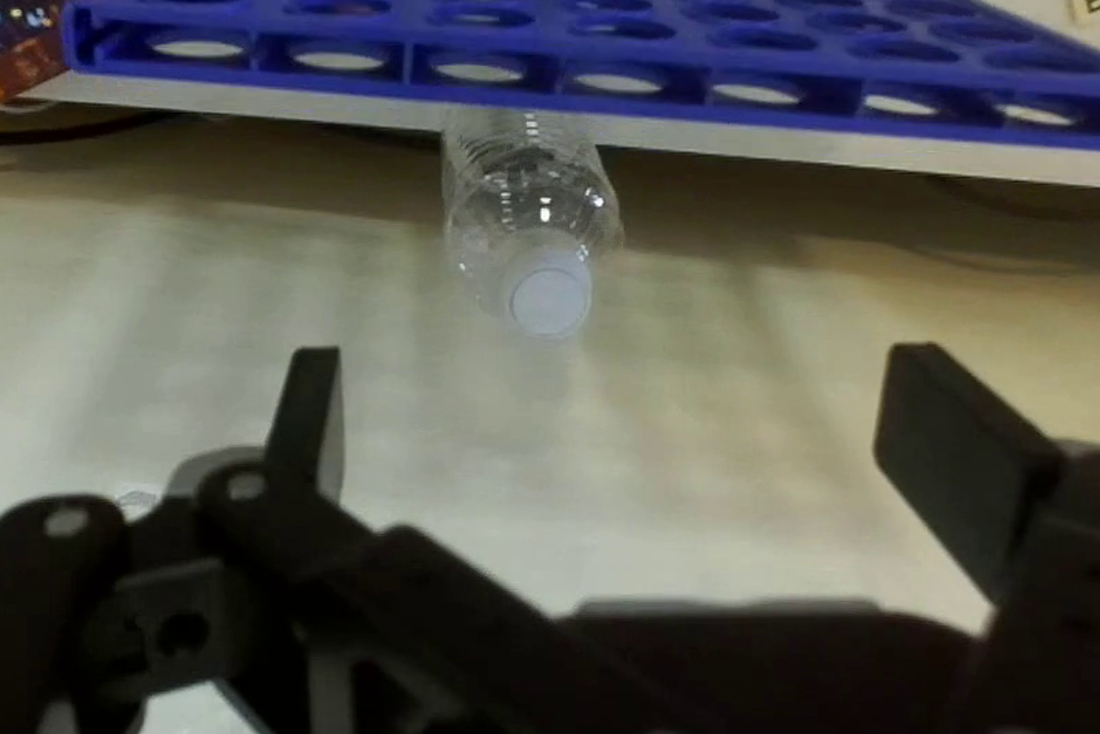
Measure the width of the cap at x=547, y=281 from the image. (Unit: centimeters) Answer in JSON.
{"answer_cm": 2.8}

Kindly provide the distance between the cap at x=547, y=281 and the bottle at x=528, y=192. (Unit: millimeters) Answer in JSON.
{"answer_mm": 45}

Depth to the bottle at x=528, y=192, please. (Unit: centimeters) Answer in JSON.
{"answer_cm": 34.8}

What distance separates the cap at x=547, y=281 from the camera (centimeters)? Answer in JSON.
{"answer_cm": 31.5}

